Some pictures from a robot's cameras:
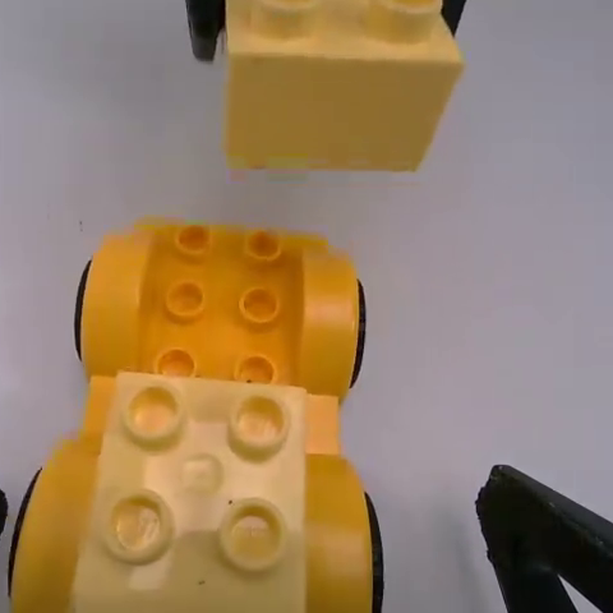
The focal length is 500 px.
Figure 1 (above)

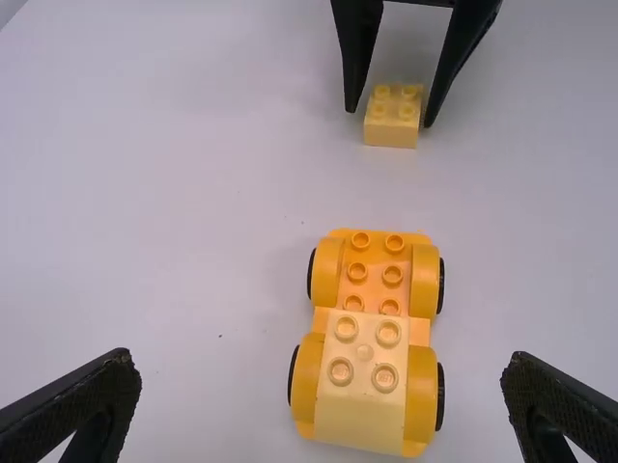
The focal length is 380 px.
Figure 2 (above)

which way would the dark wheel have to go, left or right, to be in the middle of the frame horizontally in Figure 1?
right
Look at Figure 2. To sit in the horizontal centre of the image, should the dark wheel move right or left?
left
